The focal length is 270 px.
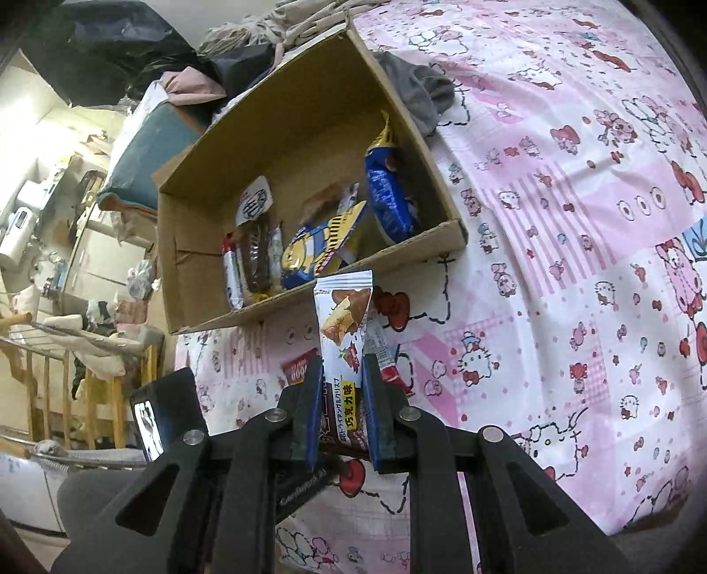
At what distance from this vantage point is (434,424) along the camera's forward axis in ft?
0.231

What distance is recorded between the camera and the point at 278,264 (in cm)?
28.2

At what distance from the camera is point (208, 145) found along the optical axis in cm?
22.8

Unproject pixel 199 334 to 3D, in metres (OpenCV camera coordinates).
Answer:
(-0.216, 0.060, 0.368)

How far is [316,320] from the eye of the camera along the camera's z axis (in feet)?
0.854

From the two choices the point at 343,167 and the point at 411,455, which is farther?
the point at 343,167

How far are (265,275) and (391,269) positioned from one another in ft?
0.449

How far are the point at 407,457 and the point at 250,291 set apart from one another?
259 mm

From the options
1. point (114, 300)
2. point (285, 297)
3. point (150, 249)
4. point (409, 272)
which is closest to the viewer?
point (285, 297)

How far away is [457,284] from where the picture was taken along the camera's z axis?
0.197 meters

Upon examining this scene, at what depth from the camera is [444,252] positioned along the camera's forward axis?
0.198 m

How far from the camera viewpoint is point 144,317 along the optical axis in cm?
187.2

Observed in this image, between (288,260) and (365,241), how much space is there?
0.069m

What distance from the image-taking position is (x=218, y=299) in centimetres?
31.1

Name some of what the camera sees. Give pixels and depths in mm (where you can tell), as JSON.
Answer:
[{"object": "chocolate wafer packet", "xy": [343, 336], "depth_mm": 114}, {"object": "cardboard box", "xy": [294, 296]}]

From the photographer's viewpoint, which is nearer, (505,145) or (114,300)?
(505,145)

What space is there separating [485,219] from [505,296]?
2.56 inches

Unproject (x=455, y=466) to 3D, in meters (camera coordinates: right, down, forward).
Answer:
(0.028, 0.043, 0.053)
